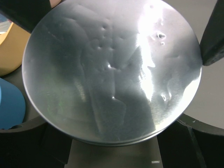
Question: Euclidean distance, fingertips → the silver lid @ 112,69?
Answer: About 9.0 cm

